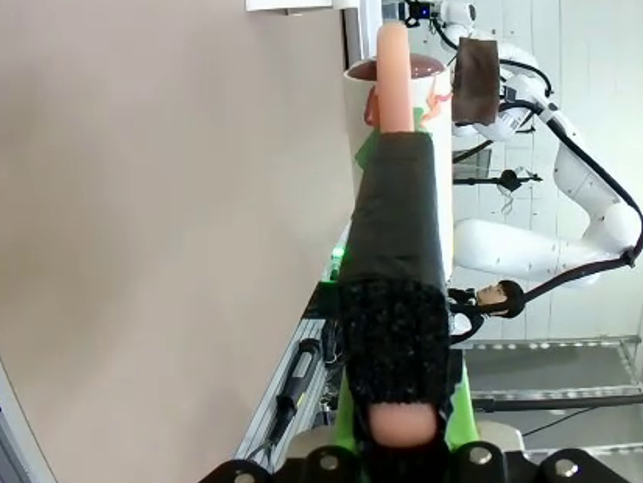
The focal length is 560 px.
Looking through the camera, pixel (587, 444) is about 328 centimetres away.
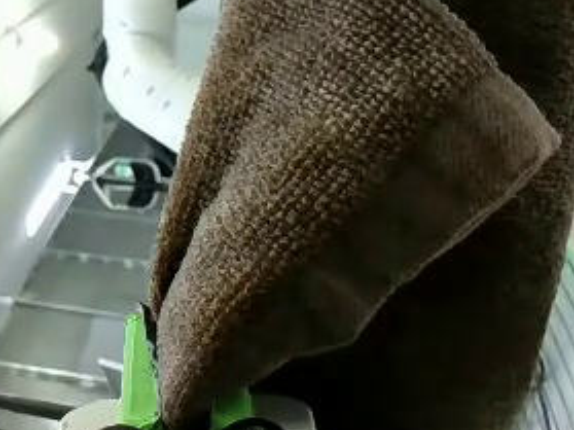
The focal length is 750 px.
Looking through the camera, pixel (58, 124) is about 483 centimetres away.
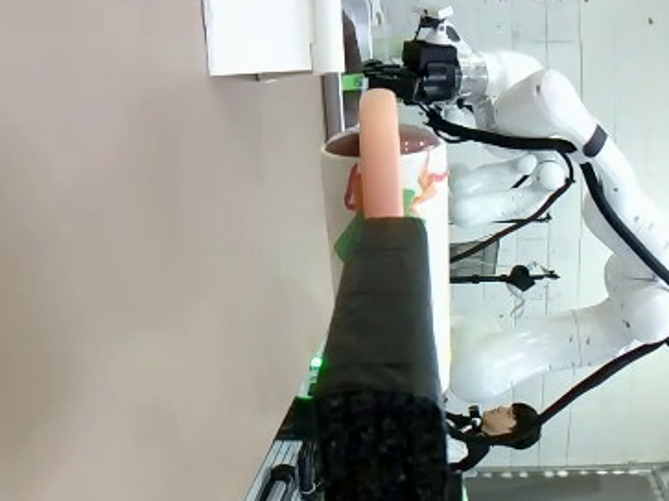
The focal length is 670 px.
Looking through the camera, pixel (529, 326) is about 116 centimetres away.
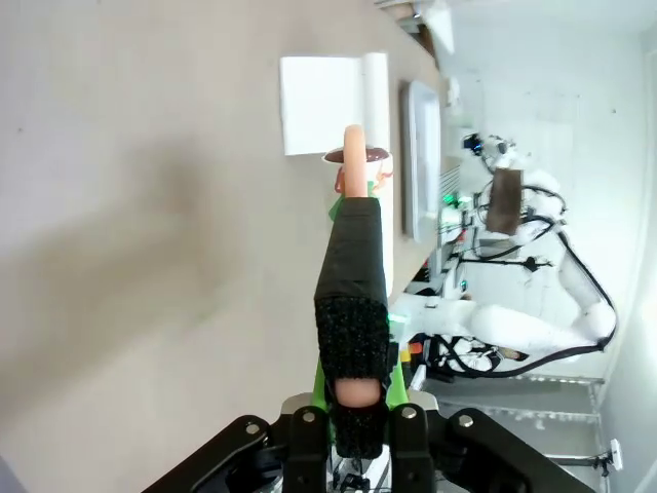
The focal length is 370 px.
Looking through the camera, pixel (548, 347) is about 89 centimetres away.
